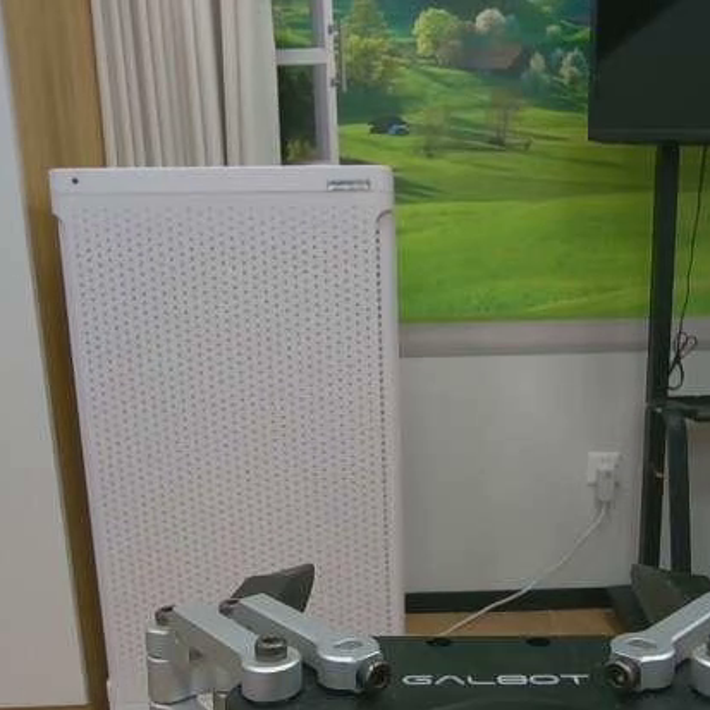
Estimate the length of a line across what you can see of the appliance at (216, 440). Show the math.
Physical size ≈ 55.3 cm
Edge pixels: (83, 445), (399, 435)
Size in the image = √((399 - 83)² + (445 - 435)²) = 316 px
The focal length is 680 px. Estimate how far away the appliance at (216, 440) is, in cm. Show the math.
Distance from the camera = focal length · physical size / size in the image = 680 · 55.3 / 316 = 119.0 cm
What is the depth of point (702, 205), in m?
1.637
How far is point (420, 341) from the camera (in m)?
1.684
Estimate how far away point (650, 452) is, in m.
1.615
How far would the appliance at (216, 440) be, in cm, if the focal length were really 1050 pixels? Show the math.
Distance from the camera = focal length · physical size / size in the image = 1050 · 55.3 / 316 = 183.8 cm
